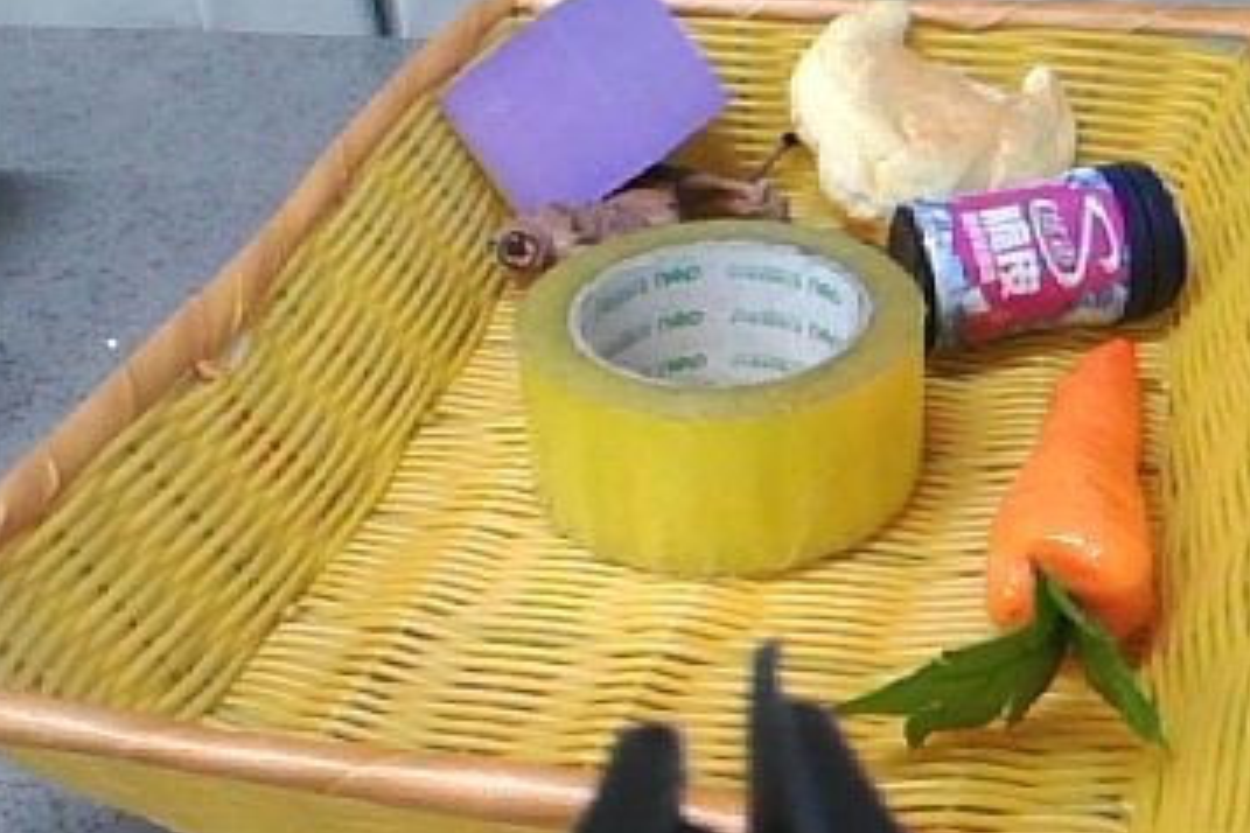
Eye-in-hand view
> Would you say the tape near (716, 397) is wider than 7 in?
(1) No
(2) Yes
(1)
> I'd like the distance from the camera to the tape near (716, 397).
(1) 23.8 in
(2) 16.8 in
(2)
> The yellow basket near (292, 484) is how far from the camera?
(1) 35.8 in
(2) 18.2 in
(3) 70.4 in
(2)
